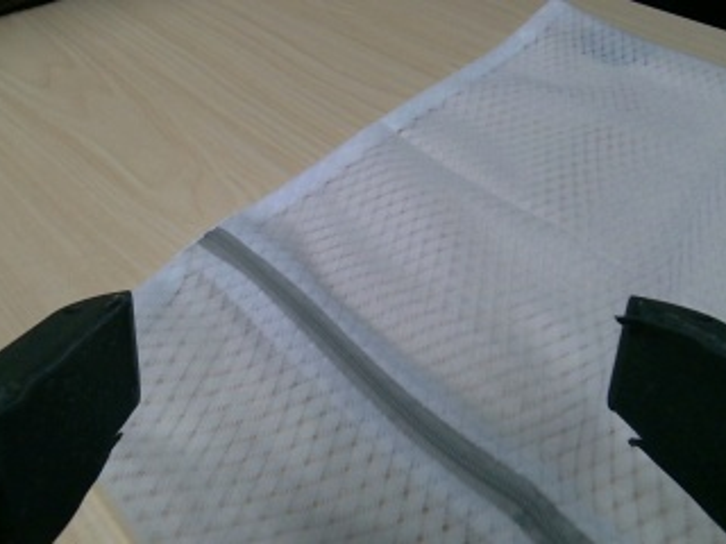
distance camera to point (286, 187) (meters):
0.221
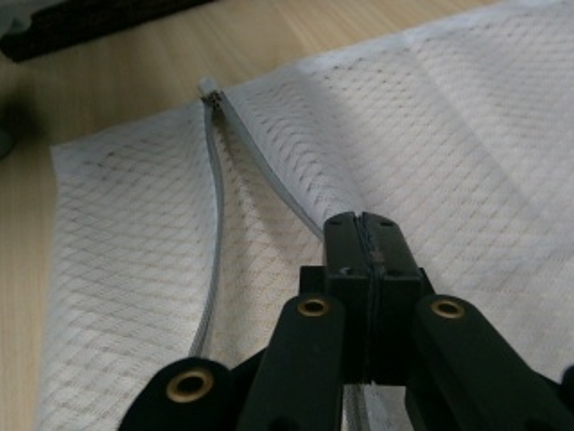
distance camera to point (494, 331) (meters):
0.060
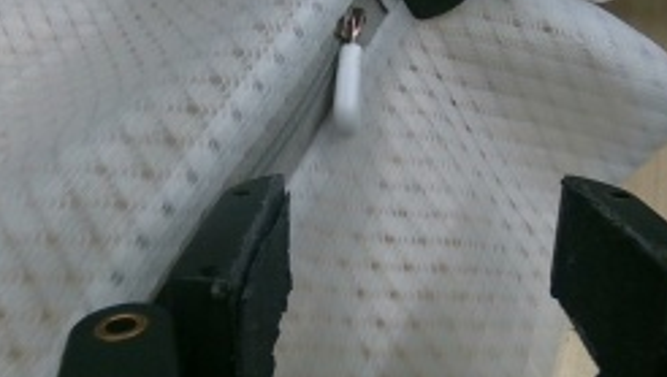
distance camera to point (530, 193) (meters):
0.160
